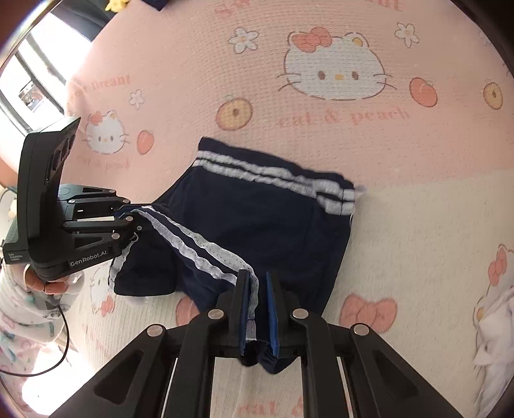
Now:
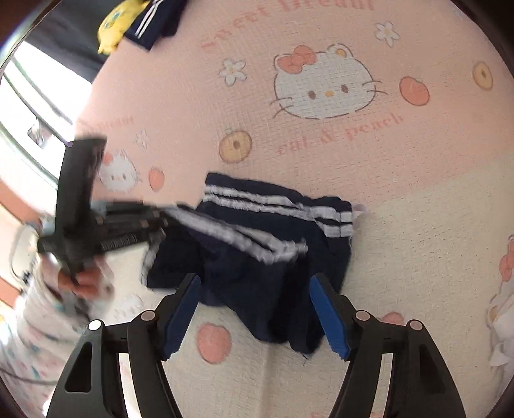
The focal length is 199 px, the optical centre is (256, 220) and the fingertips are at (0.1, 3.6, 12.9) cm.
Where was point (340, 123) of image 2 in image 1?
[346, 106]
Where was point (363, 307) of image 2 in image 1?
[357, 289]
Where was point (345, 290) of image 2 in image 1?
[341, 269]
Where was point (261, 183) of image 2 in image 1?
[257, 153]
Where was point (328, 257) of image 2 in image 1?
[327, 233]
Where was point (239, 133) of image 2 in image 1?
[240, 101]
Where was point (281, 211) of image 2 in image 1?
[277, 183]
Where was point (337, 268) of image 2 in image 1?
[335, 244]
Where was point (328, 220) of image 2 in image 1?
[330, 196]
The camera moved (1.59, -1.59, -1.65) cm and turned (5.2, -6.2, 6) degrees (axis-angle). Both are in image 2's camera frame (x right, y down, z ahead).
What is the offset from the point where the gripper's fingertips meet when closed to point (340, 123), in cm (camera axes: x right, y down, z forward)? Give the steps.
In image 1: (346, 106)
Lens distortion: too large to triangulate
Depth ~ 26.6 cm
Right of the camera ~ 13.2 cm
Down from the camera ~ -15.3 cm
From the fingertips = (right, down, depth) - fingertips = (13.2, -15.3, 26.6) - (0.1, 3.6, 12.9) = (13.1, -18.9, 13.7) cm
Would closing now pinch that exact spot? no
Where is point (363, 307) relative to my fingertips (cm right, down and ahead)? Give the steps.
In image 1: (357, 289)
Lens distortion: too large to triangulate
Depth ~ 16.3 cm
Right of the camera ~ 10.6 cm
Down from the camera ~ 8.6 cm
From the fingertips = (right, down, depth) - fingertips = (10.6, 8.6, 16.3) - (0.1, 3.6, 12.9) = (10.5, 5.0, 3.4) cm
Would closing now pinch that exact spot? no
